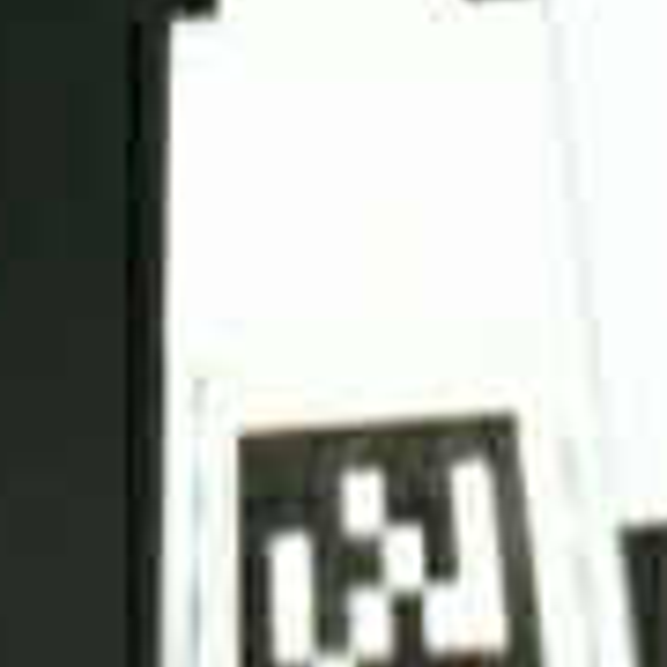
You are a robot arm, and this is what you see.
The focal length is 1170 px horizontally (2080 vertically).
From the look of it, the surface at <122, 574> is 7.6 inches from the camera.
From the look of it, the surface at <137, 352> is 8.1 inches from the camera.
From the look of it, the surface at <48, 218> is 8.4 inches from the camera.
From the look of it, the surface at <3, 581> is 7.6 inches from the camera.
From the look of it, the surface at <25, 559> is 7.6 inches from the camera.
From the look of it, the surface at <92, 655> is 7.4 inches from the camera.
